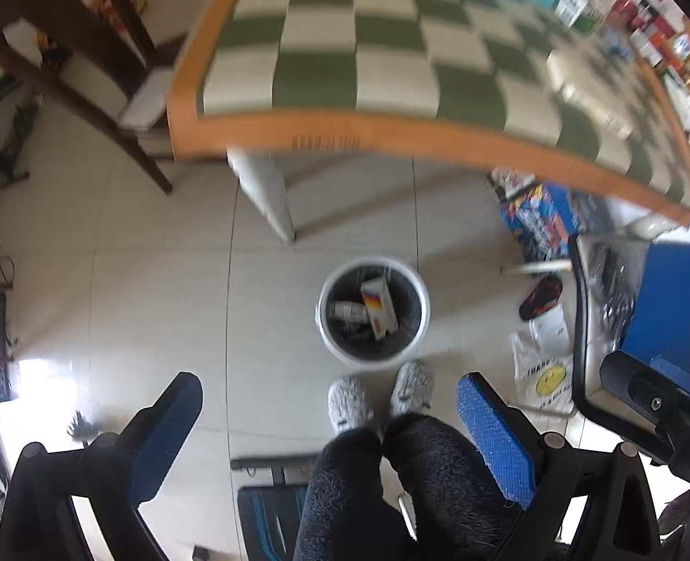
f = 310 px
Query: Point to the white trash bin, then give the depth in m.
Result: (371, 312), 0.755 m
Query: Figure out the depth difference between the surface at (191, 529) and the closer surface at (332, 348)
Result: ~0.124 m
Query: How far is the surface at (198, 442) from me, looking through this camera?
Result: ~0.813 m
